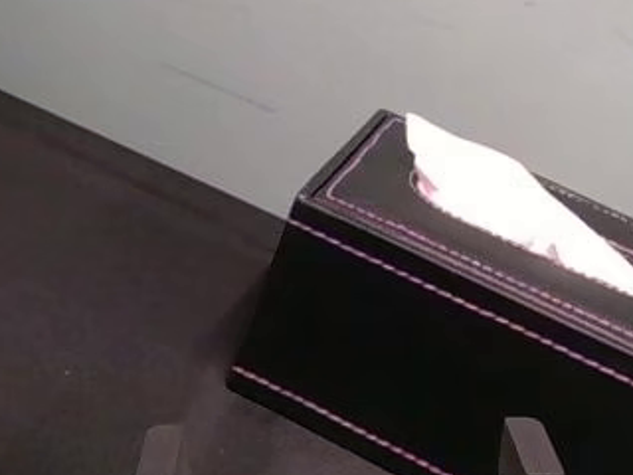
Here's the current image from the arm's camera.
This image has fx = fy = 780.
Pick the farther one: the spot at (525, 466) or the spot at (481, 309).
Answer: spot at (481, 309)
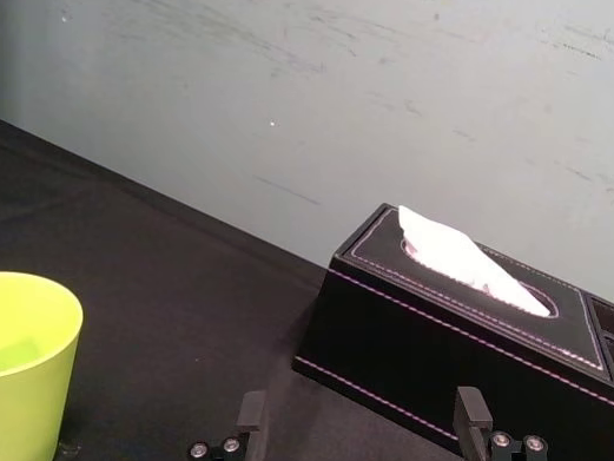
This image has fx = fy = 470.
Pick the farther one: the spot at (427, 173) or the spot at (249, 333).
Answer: spot at (427, 173)
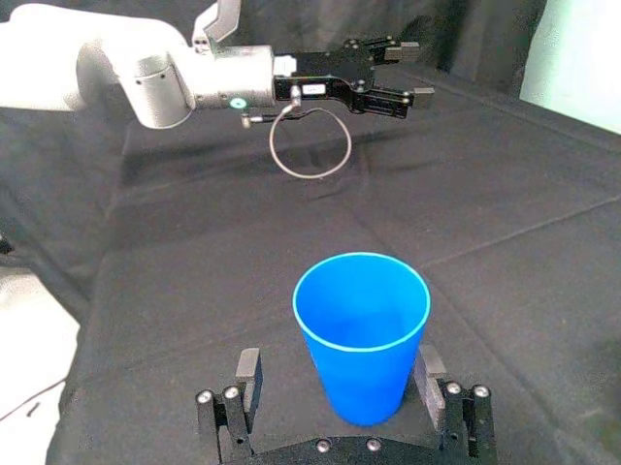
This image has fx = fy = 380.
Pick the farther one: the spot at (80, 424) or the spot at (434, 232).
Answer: spot at (434, 232)
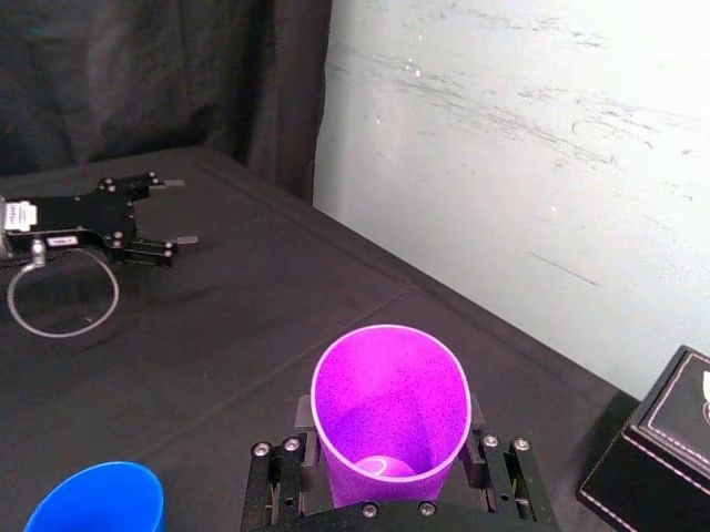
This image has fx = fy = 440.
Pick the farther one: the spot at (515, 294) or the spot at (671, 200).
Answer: spot at (515, 294)
